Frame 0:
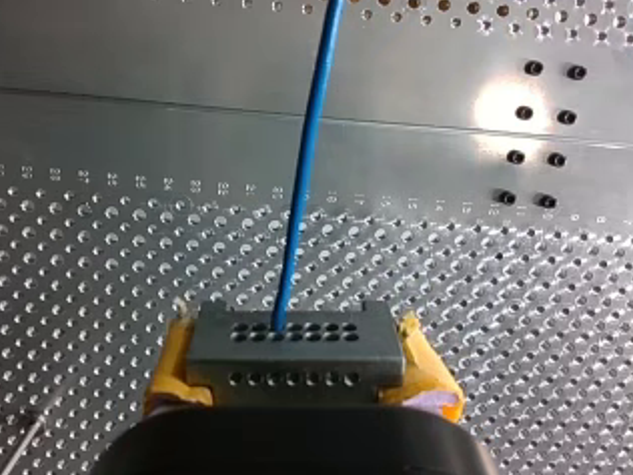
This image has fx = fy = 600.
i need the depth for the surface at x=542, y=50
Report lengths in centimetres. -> 42.4 cm.
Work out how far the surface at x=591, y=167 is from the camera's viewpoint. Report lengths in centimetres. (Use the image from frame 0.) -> 44.8 cm.
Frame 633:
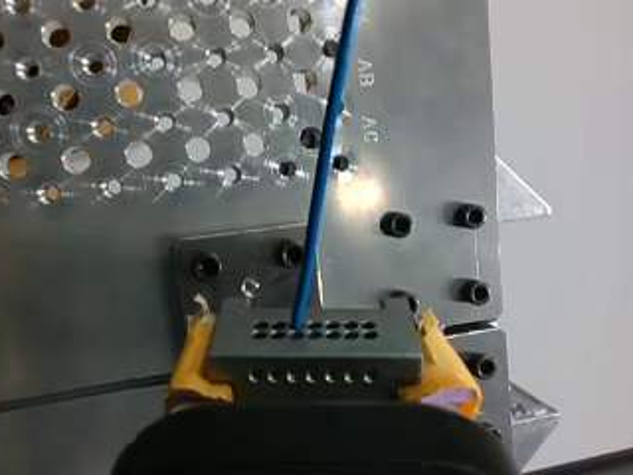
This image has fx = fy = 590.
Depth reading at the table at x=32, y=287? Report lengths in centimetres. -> 19.9 cm.
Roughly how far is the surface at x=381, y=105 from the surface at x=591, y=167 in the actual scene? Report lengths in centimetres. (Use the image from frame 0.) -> 16.0 cm.
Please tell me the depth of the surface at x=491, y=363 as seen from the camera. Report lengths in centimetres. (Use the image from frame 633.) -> 23.9 cm.
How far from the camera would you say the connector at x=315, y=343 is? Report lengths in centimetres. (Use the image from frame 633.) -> 11.6 cm.
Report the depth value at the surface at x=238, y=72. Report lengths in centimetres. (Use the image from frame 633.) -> 20.7 cm.
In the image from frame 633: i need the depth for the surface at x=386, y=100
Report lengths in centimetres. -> 22.1 cm.
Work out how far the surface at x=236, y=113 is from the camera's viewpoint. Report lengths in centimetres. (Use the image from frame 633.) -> 20.8 cm.
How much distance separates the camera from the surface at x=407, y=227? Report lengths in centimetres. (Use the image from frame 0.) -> 45.2 cm.
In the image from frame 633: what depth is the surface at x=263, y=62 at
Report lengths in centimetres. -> 20.9 cm.
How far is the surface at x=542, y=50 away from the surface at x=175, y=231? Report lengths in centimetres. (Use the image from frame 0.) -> 28.5 cm.
